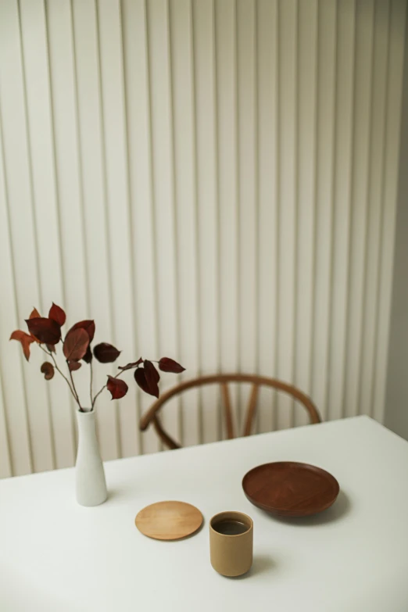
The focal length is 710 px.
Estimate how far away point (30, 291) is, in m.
1.80
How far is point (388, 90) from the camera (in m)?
2.04
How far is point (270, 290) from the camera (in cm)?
201.5
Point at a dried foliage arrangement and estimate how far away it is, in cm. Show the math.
Pixel: (87, 355)
Opposite edges: (16, 330), (157, 384)
Size in pixels = √((157 - 16)² + (384 - 330)²) = 151 px
Real size ≈ 27.3 cm
Depth = focal length × real size / size in pixels = 710 × 27.3 / 151 = 128.4 cm
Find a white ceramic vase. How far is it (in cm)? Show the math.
Pixel: (89, 463)
Opposite edges: (85, 412), (92, 505)
Size in pixels = √((92 - 85)² + (505 - 412)²) = 93 px
Real size ≈ 17.6 cm
Depth = focal length × real size / size in pixels = 710 × 17.6 / 93 = 134.4 cm
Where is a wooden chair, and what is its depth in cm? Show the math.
Pixel: (226, 402)
Opposite edges: (141, 417), (304, 394)
Size in pixels = √((304 - 141)² + (417 - 394)²) = 165 px
Real size ≈ 43.5 cm
Depth = focal length × real size / size in pixels = 710 × 43.5 / 165 = 187.2 cm
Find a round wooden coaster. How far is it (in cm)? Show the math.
Pixel: (169, 520)
Opposite edges: (134, 522), (202, 519)
Size in pixels = √((202 - 134)² + (522 - 519)²) = 68 px
Real size ≈ 12.4 cm
Depth = focal length × real size / size in pixels = 710 × 12.4 / 68 = 129.5 cm
